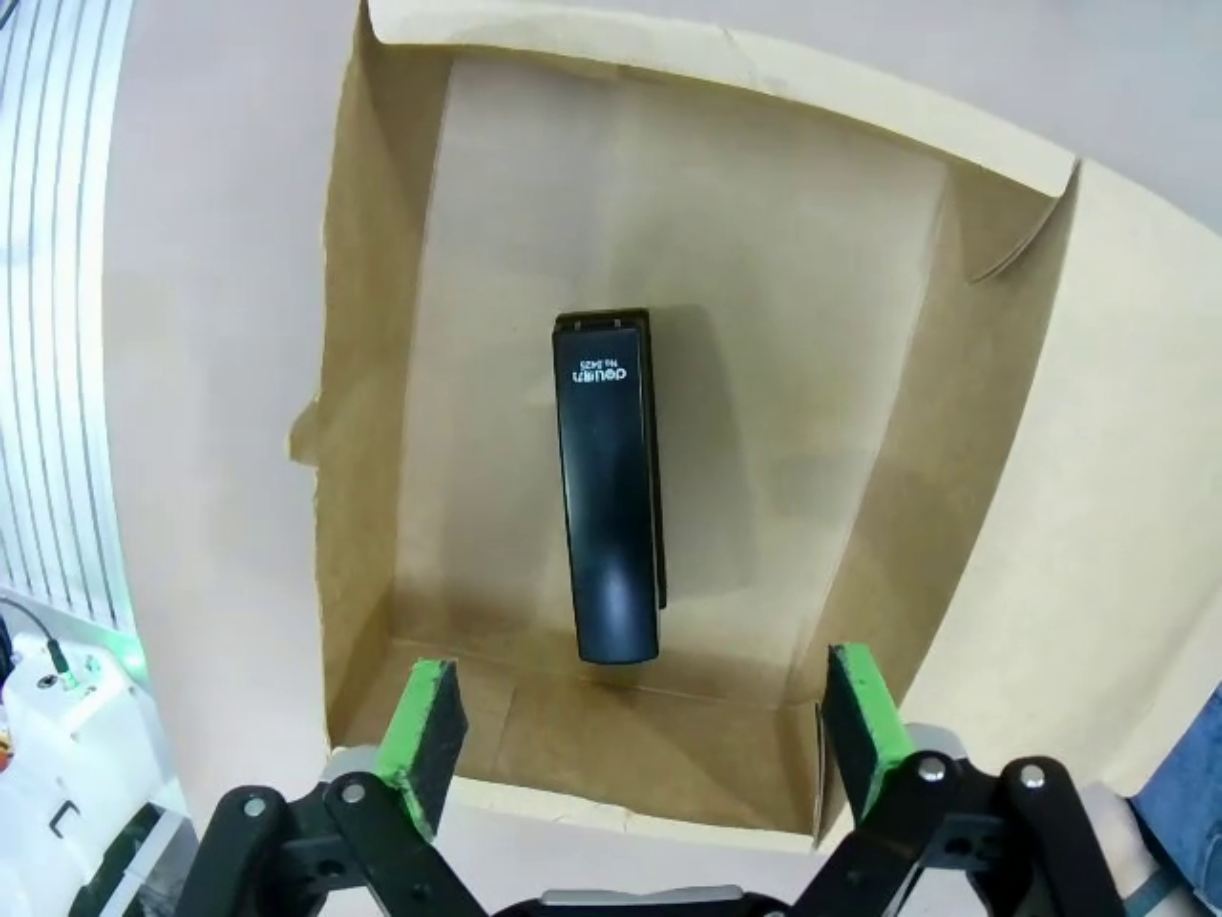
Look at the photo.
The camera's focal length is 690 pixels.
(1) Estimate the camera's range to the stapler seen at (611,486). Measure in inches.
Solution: About 8.6 in from the camera.
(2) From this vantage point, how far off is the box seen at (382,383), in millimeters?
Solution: 223 mm, roughly.
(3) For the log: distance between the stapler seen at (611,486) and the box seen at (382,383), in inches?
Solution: About 3.3 in.
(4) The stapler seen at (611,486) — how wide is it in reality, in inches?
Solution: It measures about 1.2 in.
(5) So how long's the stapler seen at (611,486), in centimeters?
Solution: It's about 11.9 cm long.
